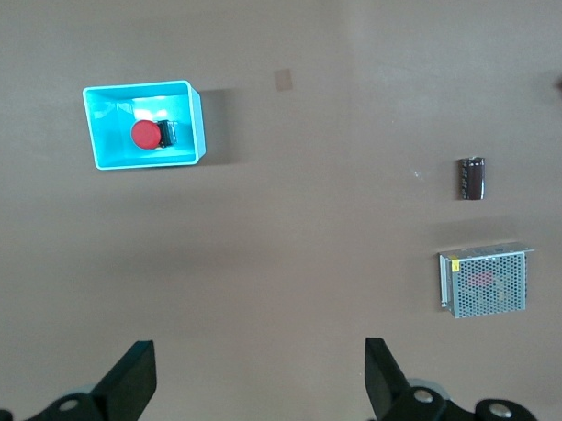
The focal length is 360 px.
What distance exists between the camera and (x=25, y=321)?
62.4cm

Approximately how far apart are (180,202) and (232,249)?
0.111 meters

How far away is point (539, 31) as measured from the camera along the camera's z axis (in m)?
0.489

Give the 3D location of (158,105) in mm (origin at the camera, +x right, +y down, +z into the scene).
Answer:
(-183, -158, 533)

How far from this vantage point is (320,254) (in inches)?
22.58

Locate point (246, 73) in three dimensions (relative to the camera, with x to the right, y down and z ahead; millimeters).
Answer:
(-50, -199, 518)

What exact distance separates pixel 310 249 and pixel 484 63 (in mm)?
370

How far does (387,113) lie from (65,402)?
513 mm

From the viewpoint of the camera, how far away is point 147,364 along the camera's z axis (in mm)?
142

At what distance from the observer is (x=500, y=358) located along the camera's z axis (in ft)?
1.973

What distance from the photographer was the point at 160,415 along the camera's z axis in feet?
2.152

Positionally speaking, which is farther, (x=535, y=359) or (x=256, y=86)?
(x=535, y=359)

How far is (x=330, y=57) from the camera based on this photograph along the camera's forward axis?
509 mm

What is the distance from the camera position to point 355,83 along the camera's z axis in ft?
1.688

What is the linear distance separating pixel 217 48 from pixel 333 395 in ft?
1.997

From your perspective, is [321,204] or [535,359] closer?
[321,204]

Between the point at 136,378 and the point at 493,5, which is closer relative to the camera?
the point at 136,378

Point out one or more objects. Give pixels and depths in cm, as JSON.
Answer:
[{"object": "blue box", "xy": [196, 137], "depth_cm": 48.1}, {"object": "red button", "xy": [145, 135], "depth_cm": 46.8}]
